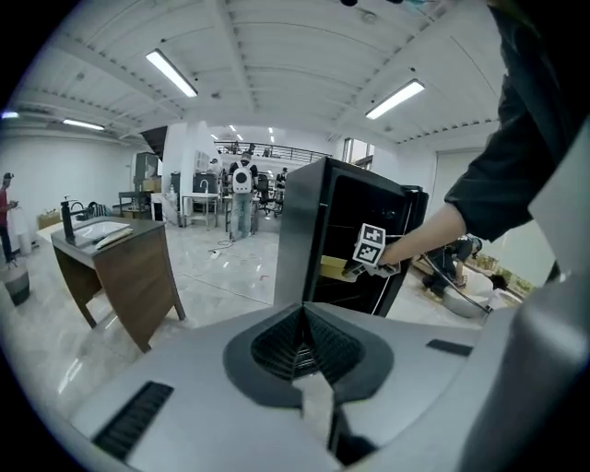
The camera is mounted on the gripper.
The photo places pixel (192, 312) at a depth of 894 millimeters.
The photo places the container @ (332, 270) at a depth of 489 millimeters.
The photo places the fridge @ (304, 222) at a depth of 383 millimeters.
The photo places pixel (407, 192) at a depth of 403 millimeters.
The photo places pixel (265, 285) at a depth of 1449 millimeters.
